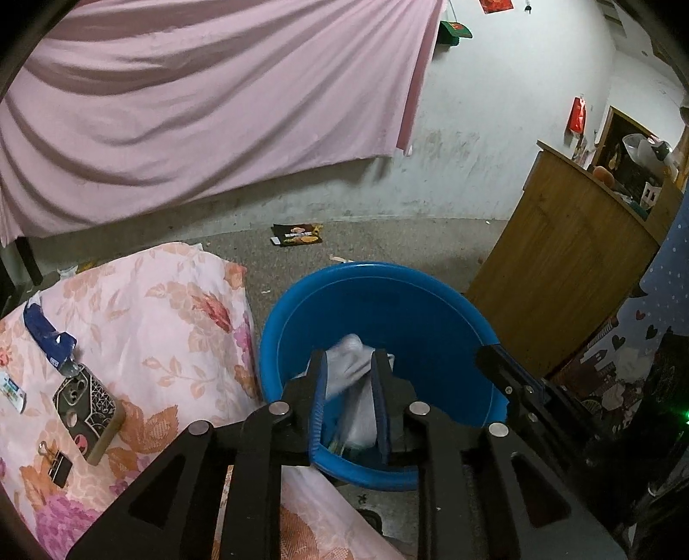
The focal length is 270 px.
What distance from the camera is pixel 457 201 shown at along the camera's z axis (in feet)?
4.975

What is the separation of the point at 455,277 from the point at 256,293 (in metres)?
0.884

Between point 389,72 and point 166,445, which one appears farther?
point 389,72

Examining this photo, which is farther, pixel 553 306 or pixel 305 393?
pixel 553 306

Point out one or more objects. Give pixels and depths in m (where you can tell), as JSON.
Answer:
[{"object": "binder clip", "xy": [58, 465]}, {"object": "blue wrapper", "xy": [45, 334]}, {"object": "white plastic bag", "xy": [345, 366]}, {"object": "blue plastic basin", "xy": [414, 302], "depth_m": 0.346}, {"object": "wooden cabinet", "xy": [560, 259], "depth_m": 0.495}, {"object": "phone", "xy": [88, 412]}]

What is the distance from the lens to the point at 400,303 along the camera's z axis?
350 millimetres

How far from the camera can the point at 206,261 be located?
0.264 m

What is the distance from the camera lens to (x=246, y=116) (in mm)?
684

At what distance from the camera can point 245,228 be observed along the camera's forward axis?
1075 mm

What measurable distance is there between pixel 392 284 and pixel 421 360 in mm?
123

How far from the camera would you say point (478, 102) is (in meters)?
1.021

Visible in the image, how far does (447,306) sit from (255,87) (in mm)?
863

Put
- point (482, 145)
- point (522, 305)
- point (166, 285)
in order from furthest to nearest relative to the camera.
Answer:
point (482, 145) → point (522, 305) → point (166, 285)

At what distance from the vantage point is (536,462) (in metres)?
0.048

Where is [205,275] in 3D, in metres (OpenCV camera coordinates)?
(-0.148, -0.016, 0.251)

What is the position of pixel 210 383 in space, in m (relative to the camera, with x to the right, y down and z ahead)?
(-0.093, 0.063, 0.157)

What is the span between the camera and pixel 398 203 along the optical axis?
1.342 meters

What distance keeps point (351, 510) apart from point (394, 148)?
112.6 centimetres
